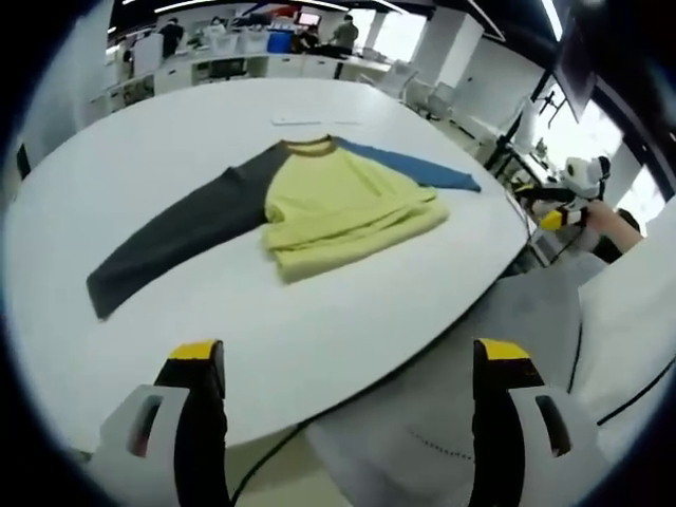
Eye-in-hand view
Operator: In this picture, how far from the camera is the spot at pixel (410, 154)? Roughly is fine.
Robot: 57cm
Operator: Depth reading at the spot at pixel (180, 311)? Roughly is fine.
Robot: 20cm
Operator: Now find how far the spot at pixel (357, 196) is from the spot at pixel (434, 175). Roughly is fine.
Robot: 27cm
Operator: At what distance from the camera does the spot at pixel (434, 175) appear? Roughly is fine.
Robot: 53cm
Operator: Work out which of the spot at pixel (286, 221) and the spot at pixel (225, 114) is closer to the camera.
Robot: the spot at pixel (286, 221)
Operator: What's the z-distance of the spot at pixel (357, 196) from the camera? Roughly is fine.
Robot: 39cm
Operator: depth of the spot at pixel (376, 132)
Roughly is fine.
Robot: 60cm
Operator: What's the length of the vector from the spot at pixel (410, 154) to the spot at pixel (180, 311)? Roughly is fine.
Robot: 62cm
